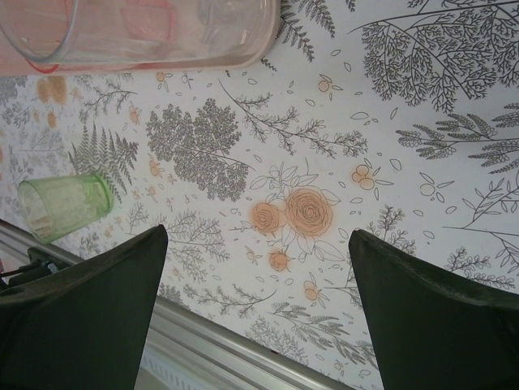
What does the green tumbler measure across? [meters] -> 0.064 metres
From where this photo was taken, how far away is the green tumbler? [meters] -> 0.341 metres
